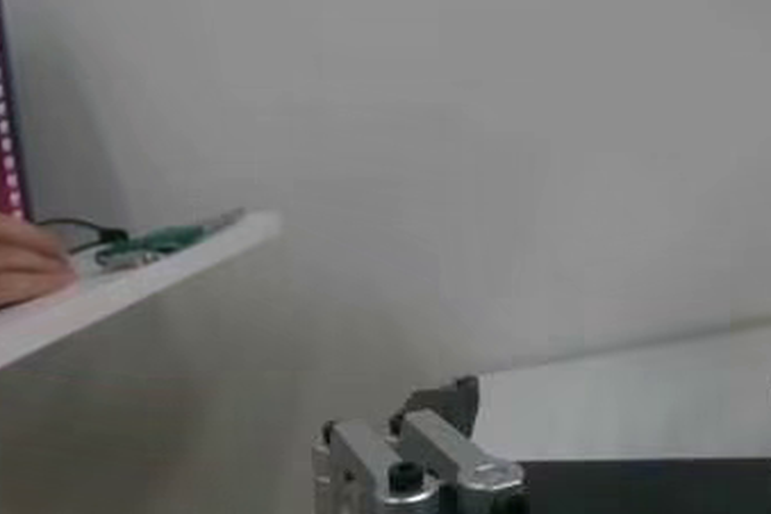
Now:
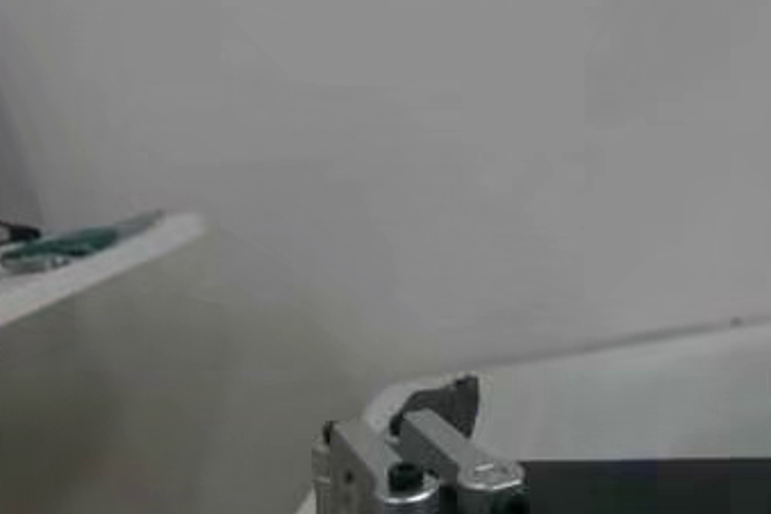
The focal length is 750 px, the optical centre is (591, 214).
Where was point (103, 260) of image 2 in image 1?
[185, 258]
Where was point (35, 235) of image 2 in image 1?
[121, 236]
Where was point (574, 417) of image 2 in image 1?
[655, 408]
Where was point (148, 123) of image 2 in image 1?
[226, 124]
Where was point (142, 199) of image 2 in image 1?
[221, 198]
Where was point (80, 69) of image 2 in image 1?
[161, 73]
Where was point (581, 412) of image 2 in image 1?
[662, 404]
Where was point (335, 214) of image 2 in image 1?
[407, 208]
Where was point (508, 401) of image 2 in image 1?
[586, 393]
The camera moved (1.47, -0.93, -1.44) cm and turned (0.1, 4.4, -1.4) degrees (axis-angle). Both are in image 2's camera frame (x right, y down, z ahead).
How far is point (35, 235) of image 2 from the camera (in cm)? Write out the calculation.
Match in image 1: (121, 236)
Lens distortion: too large to triangulate
Depth ≈ 70.0 cm
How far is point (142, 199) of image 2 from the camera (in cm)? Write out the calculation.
Match in image 1: (221, 198)
Lens distortion: small
Corrected for the turn = (221, 198) rotated by (-0.1, -4.4, 1.4) degrees = (147, 189)
Parallax in y = 189 - 199 = -10 px
Pixels from centre = 189 - 214 = -25 px
Depth = (focal length * move down - pixels from centre * move ahead) / parallax = (750 * (-0.93) - (-25) * (-1.44)) / (-10) = (-697.5 - 36) / (-10) = -733.5 / (-10) = 73.3 cm
